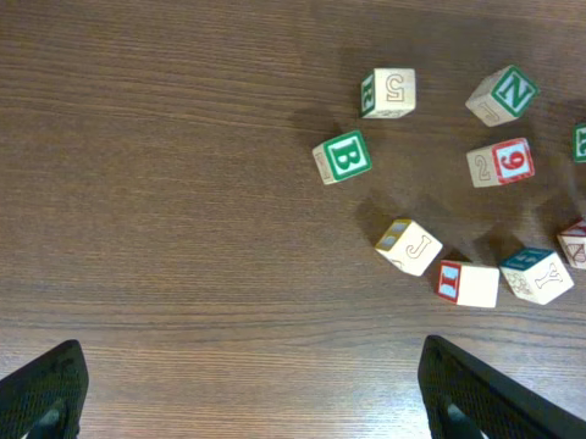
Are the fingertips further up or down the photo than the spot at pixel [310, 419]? Up
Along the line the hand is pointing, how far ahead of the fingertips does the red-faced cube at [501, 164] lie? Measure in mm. Around 212 mm
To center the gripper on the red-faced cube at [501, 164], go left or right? Right
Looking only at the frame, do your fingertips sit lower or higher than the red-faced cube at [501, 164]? Lower
